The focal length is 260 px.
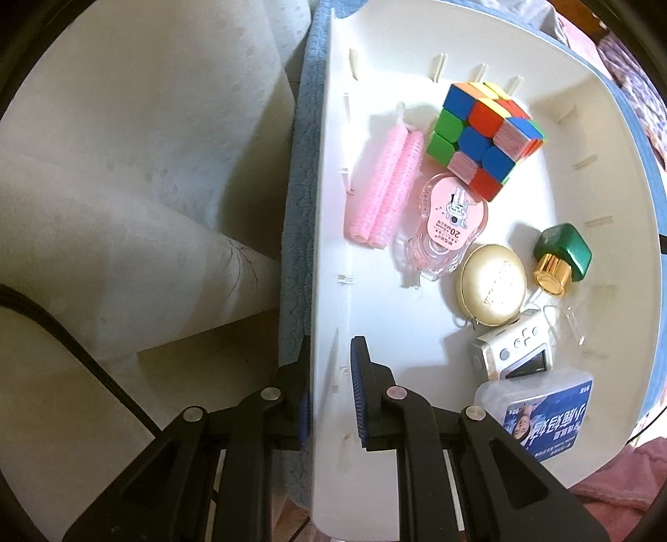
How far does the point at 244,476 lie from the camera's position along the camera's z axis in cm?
4.7

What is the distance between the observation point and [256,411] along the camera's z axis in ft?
0.236

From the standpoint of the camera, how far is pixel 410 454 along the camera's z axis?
5.7 centimetres

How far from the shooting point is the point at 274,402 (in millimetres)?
77

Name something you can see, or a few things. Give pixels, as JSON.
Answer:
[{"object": "green-capped bottle", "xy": [562, 259]}, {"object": "blue label", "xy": [542, 409]}, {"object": "colour cube", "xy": [483, 139]}, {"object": "gold round case", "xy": [492, 284]}, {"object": "white bin", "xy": [321, 267]}, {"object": "pink tape dispenser", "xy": [446, 225]}]
